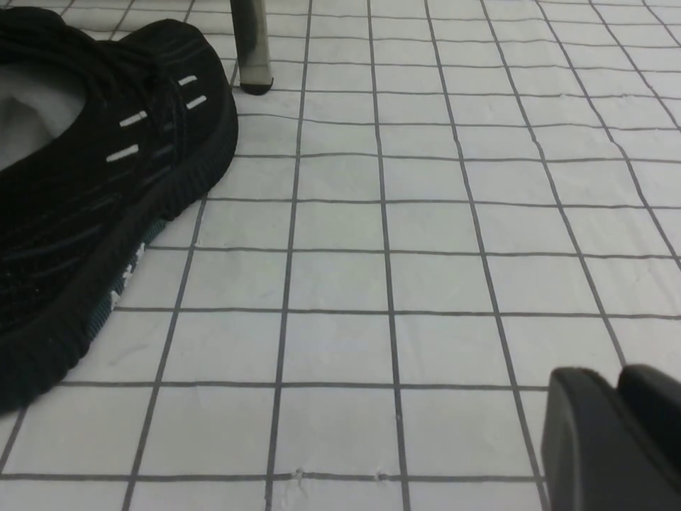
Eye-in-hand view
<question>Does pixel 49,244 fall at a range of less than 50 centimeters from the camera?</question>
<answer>Yes.</answer>
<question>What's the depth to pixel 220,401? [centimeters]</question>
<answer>23.0 centimeters.</answer>
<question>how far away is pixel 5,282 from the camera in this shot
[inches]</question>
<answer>8.7 inches.</answer>
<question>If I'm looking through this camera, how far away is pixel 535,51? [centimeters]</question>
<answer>43.5 centimeters.</answer>
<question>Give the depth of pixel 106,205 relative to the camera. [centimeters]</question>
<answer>25.2 centimeters.</answer>
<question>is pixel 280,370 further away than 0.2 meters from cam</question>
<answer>Yes.</answer>
